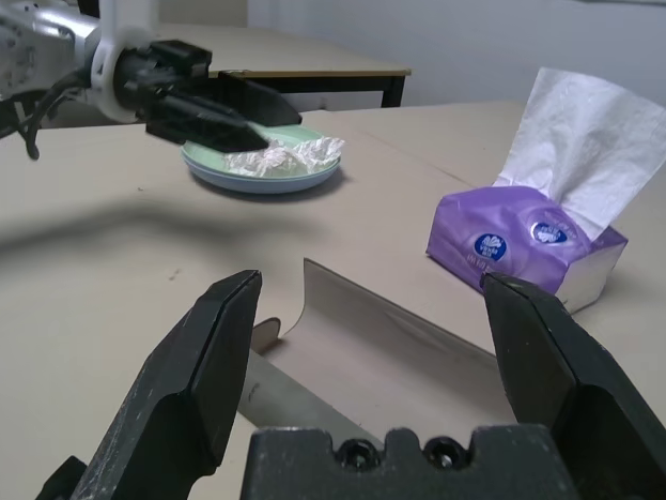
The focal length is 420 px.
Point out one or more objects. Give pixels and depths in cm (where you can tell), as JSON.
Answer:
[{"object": "blue plate", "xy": [259, 185], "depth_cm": 43.9}, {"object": "green plate", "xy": [211, 156]}, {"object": "crumpled tissue", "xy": [290, 156], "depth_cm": 45.5}]

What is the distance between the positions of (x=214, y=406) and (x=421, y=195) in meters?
0.457

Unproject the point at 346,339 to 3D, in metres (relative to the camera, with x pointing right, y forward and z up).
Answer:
(0.009, 0.278, -0.059)

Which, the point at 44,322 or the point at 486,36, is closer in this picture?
the point at 44,322

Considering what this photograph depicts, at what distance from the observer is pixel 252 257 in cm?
35.8

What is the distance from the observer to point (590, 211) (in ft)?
1.041

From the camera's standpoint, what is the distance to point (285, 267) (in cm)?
35.1

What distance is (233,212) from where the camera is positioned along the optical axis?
0.421 meters

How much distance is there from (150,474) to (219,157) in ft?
1.589

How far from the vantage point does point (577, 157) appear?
31.9 cm

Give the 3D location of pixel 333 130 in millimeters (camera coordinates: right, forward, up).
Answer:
(0, 715, 204)

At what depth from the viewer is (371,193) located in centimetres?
50.4

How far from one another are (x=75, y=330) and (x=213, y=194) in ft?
0.732

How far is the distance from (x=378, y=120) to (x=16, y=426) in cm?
72.9

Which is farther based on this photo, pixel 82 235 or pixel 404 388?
pixel 82 235

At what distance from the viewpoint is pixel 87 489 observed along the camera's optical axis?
0.061 meters

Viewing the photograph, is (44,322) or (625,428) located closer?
(625,428)

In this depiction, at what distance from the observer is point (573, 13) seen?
129.5 cm
